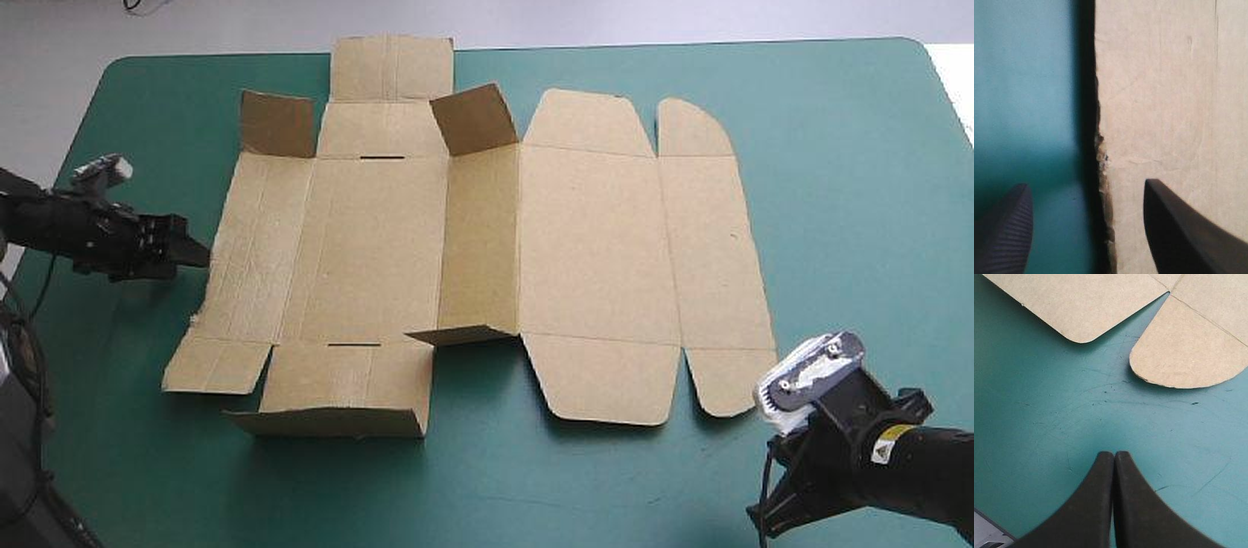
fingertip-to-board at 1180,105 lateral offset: right by 0.057 m
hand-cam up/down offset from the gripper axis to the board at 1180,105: up by 0.021 m
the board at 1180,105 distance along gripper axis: 0.067 m
